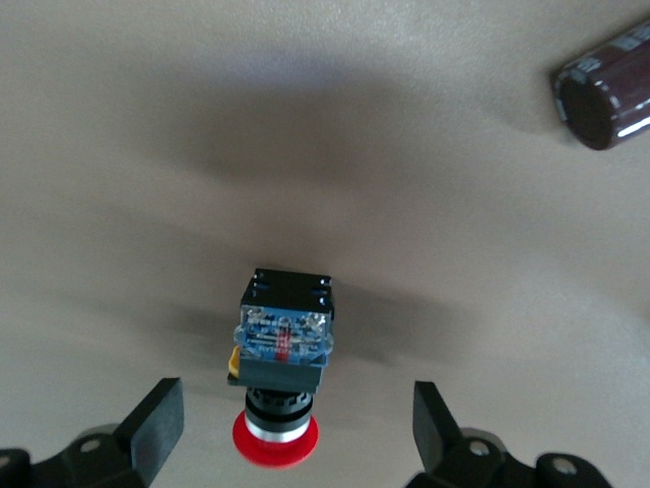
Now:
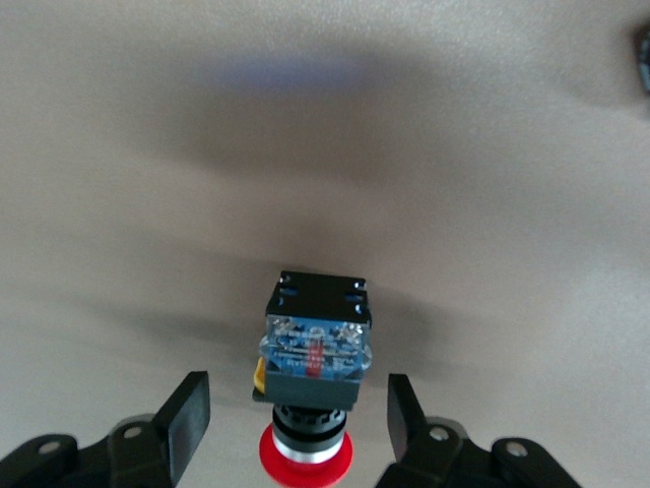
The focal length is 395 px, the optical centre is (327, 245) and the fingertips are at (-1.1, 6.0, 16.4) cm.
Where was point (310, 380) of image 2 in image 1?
[279, 365]
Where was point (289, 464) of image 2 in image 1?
[260, 444]
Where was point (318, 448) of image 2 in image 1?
[286, 428]
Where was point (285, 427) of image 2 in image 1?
[257, 409]
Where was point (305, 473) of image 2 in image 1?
[274, 452]
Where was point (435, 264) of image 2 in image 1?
[392, 263]
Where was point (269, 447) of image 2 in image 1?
[242, 429]
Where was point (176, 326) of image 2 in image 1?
[158, 318]
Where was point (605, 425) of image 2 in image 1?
[544, 410]
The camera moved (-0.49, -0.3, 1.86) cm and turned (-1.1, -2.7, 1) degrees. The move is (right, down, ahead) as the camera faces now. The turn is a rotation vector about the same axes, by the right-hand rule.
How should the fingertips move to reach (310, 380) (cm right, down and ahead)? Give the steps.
In image 1: (279, 365)
Lens distortion: small
Corrected for the turn = (279, 365) rotated by (1.1, 2.7, -1) degrees = (300, 357)
Disparity in y = 357 - 380 = -23 px
Pixels from centre = 357 - 245 = 112 px
Depth = (focal length · move down - pixels from centre · move ahead) / disparity = (395 · (-0.3) - 112 · 1.86) / (-23) = (-118.5 - 208.32) / (-23) = -326.82 / (-23) = 14.2 cm
Right of the camera = (x - centre x) · depth / focal length = (310 - 327) · 14.2 / 395 = -0.6 cm
Down from the camera = (y - centre y) · depth / focal length = (380 - 245) · 14.2 / 395 = 4.9 cm
Offset = (right, down, depth) - fingertips = (-0.6, 4.9, 14.2) - (-1.1, 6.0, 16.4) = (0.5, -1.1, -2.2) cm
If I closed now, would that point be between the fingertips? maybe
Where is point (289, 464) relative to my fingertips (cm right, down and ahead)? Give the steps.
In image 1: (260, 444)
Lens distortion: small
Corrected for the turn = (260, 444) rotated by (1.1, 2.7, -1) degrees = (283, 434)
Disparity in y = 434 - 464 = -30 px
Pixels from centre = 434 - 245 = 189 px
Depth = (focal length · move down - pixels from centre · move ahead) / disparity = (395 · (-0.3) - 189 · 1.86) / (-30) = (-118.5 - 351.54) / (-30) = -470.04 / (-30) = 15.7 cm
Right of the camera = (x - centre x) · depth / focal length = (289 - 327) · 15.7 / 395 = -1.5 cm
Down from the camera = (y - centre y) · depth / focal length = (464 - 245) · 15.7 / 395 = 8.7 cm
Offset = (right, down, depth) - fingertips = (-1.5, 8.7, 15.7) - (-1.1, 6.0, 16.4) = (-0.4, 2.7, -0.7) cm
If I closed now, would that point be between the fingertips? no
